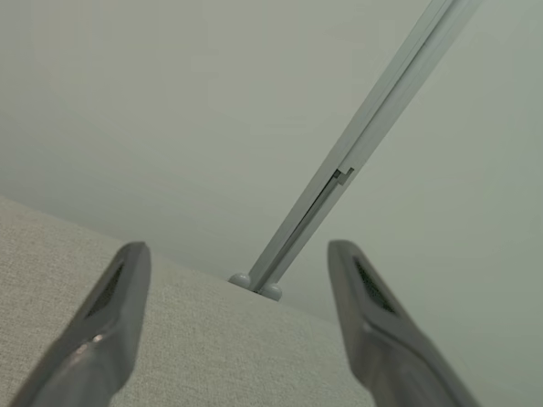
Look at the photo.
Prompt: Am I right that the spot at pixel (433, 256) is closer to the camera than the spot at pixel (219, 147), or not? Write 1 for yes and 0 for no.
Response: 0

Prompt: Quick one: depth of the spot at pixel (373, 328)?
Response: ~8.0 cm

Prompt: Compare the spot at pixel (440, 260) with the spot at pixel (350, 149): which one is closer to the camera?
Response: the spot at pixel (350, 149)

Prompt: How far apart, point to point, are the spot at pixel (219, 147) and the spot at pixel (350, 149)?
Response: ~22.2 cm

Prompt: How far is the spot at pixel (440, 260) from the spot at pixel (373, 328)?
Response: ~88.6 cm

